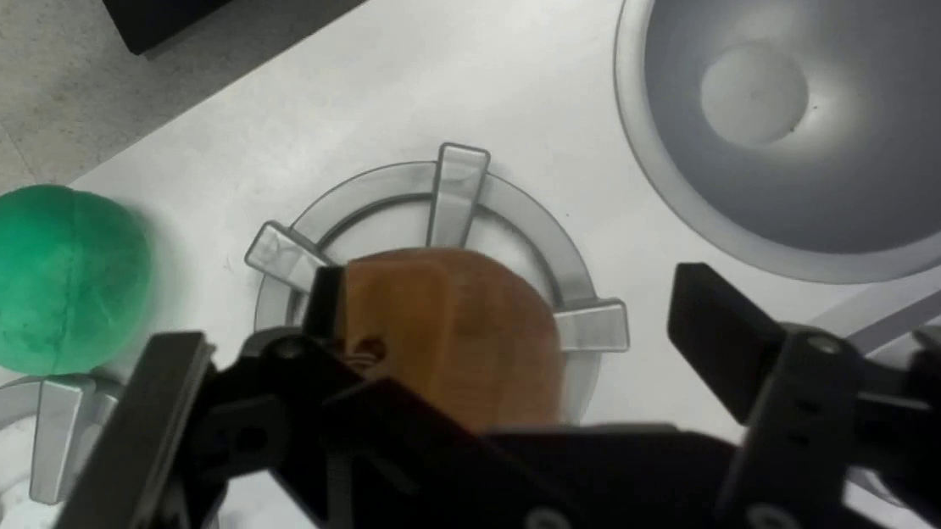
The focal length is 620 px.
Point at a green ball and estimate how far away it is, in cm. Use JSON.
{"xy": [51, 254], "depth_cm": 19.9}
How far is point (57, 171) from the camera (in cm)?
74.6
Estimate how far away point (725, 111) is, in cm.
24.5
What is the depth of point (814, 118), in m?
0.24
